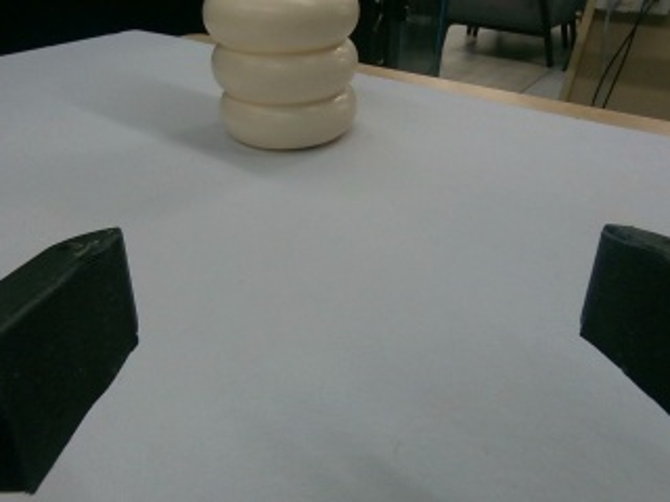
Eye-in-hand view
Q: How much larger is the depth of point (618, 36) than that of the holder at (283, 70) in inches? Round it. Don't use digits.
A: Thirty-eight inches.
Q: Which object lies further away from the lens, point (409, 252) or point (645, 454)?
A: Point (409, 252).
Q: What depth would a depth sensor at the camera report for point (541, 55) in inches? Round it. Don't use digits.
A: One hundred thirty inches.
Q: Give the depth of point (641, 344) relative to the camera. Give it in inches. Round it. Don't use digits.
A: Three inches.
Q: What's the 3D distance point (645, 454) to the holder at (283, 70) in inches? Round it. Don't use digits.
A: Ten inches.
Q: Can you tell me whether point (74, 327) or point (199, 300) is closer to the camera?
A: Point (74, 327).
